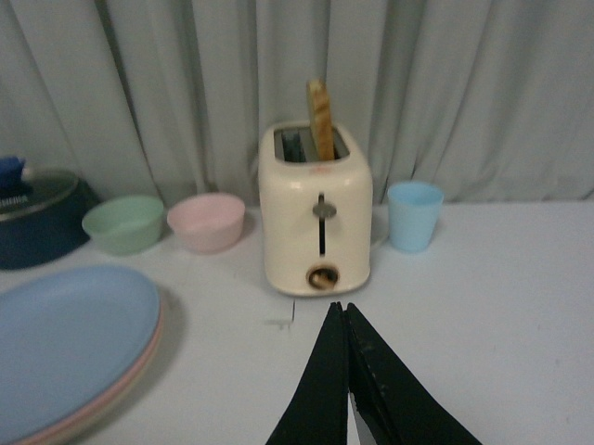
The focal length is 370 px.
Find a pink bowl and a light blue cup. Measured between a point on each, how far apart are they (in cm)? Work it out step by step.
Pink bowl: at (199, 212), depth ~ 59.9 cm
Light blue cup: at (418, 198), depth ~ 54.3 cm
Offset across the image ~ 33.7 cm
Depth offset = 59.9 - 54.3 = 5.6 cm
Straight-line distance = sqrt(offset across the image**2 + depth offset**2) = sqrt(33.7**2 + 5.6**2) = 34.2 cm
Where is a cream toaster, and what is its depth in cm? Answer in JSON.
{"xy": [314, 199], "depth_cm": 38.5}
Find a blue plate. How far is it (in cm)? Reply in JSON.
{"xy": [77, 326], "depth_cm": 42.0}
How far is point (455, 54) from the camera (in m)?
0.48
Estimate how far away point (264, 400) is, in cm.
34.2
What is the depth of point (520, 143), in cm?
56.8
